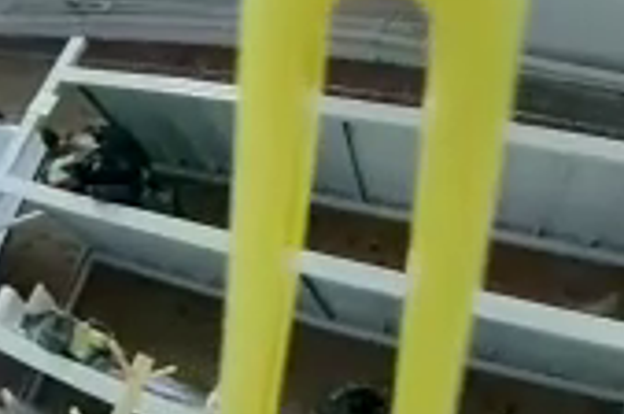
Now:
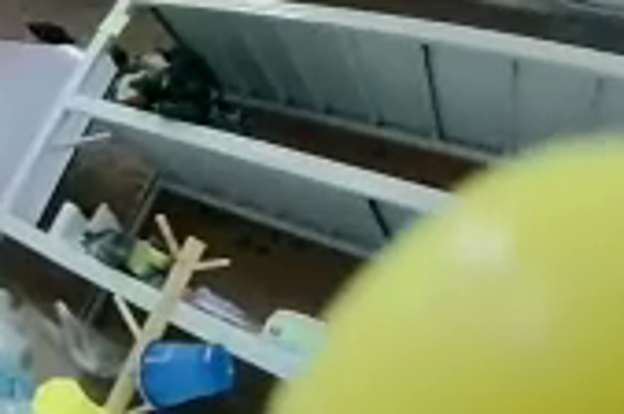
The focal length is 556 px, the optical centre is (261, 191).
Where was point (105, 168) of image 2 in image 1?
[38, 242]
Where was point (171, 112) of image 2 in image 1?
[104, 195]
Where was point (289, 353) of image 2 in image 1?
out of view
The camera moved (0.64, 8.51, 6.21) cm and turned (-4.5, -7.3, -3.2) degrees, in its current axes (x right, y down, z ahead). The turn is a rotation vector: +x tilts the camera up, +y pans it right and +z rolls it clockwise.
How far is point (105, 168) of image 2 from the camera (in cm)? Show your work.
In image 1: (38, 242)
Lens distortion: too large to triangulate
Estimated depth ≈ 235.2 cm
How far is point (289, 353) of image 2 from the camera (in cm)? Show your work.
In image 1: out of view, so can't triangulate
Estimated depth ≈ 113.9 cm
